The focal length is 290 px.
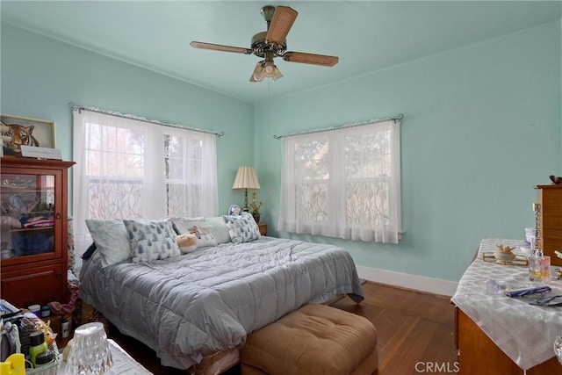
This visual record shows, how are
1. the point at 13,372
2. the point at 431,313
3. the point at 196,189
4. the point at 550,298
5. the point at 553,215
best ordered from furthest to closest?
the point at 196,189
the point at 431,313
the point at 553,215
the point at 550,298
the point at 13,372

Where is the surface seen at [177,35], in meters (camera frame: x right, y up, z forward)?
(-0.99, 1.45, 2.75)

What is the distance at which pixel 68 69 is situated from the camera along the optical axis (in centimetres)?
286

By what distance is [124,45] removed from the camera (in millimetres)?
2926

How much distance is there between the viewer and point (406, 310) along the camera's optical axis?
2.81 m

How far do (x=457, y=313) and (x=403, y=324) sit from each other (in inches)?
57.7

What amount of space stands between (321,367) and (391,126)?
286cm

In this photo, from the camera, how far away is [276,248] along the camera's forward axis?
285 cm

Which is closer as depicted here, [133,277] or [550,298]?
[550,298]

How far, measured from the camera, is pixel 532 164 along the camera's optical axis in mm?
2713

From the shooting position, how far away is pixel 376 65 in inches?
136

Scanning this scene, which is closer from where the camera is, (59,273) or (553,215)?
(553,215)

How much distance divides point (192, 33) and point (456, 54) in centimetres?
274

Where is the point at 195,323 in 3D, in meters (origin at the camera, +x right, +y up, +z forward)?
(-0.48, -0.76, 1.60)

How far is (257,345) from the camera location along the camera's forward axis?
1.66 m

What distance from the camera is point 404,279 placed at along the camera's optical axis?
136 inches

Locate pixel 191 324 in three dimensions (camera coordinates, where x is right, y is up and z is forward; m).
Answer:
(-0.50, -0.77, 1.61)

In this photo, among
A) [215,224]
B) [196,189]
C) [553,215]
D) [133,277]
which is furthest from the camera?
[196,189]

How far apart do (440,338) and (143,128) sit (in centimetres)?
361

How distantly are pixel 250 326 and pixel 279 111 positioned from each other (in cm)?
351

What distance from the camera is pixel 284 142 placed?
447 cm

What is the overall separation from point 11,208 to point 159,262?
116cm

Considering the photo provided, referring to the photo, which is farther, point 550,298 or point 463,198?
point 463,198
